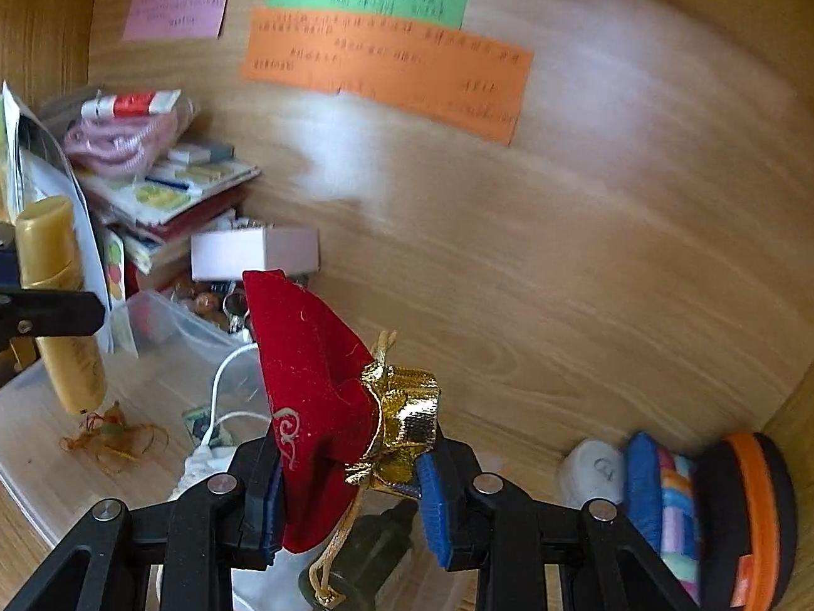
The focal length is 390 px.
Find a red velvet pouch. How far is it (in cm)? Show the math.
Position in the image: (313, 359)
Edge pixels: (271, 412), (372, 397)
Size in the image = √((372 - 271)² + (412 - 397)²) = 102 px
Actual size ≈ 2.5 cm
Distance from the camera = focal length × actual size / size in the image = 390 × 2.5 / 102 = 9.6 cm
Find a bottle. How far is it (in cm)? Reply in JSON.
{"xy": [44, 228], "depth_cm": 11.0}
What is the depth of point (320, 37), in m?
0.219
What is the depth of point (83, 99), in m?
0.290
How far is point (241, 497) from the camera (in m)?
0.073
